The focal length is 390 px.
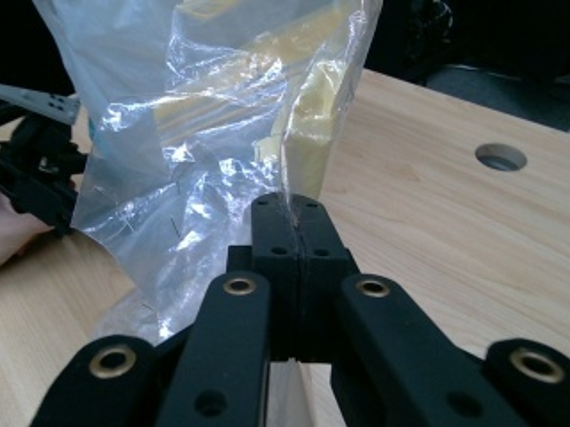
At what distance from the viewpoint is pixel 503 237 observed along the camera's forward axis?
356mm

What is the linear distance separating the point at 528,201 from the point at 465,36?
172.9 cm

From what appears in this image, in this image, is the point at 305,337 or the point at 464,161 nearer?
the point at 305,337

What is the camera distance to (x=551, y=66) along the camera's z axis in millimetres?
1478

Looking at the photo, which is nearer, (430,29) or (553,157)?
(553,157)

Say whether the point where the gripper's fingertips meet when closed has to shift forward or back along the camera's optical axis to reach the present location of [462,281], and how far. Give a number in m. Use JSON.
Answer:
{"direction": "forward", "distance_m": 0.213}

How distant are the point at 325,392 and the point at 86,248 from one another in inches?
10.10

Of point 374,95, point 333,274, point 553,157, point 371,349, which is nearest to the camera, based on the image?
point 371,349

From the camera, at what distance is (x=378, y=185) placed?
409 millimetres

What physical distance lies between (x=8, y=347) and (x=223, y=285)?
0.318 meters

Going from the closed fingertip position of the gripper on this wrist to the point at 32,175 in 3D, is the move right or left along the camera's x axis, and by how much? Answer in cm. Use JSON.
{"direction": "left", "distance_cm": 20.6}

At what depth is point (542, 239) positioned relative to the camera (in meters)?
0.354

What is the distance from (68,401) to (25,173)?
0.314 metres

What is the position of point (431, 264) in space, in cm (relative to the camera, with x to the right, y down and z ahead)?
(12.4, 4.3, 33.9)

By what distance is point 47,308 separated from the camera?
0.316 meters

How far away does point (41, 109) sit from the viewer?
0.287 meters

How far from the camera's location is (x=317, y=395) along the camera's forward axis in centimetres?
26.5

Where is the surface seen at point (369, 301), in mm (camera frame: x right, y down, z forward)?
(15, 16, 71)

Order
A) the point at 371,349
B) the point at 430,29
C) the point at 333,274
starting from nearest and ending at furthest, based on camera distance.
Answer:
the point at 371,349
the point at 333,274
the point at 430,29

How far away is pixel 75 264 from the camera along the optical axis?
0.349 m

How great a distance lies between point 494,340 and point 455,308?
0.107ft

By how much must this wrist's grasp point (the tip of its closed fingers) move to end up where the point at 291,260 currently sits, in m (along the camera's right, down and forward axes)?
(0.002, 0.003, -0.031)

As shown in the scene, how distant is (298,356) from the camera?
8.3cm

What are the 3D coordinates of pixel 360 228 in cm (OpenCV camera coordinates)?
(7.0, 1.4, 36.9)

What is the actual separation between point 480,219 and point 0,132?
62.0 cm

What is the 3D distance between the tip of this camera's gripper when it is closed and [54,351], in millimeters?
273
